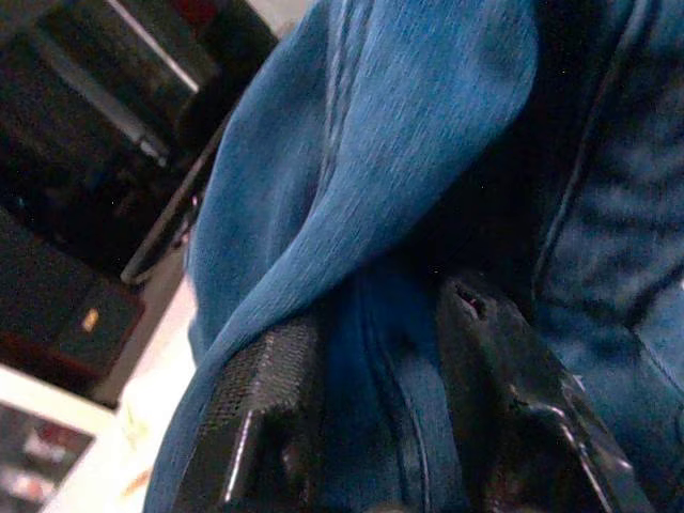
Prompt: depth from camera for point column 426, row 309
Response: Point column 426, row 309 has a depth from the camera of 0.098 m.

Prompt: depth from camera for point column 454, row 426
Response: Point column 454, row 426 has a depth from the camera of 0.079 m.

Prompt: depth from camera for point column 398, row 215
Response: Point column 398, row 215 has a depth from the camera of 0.072 m.

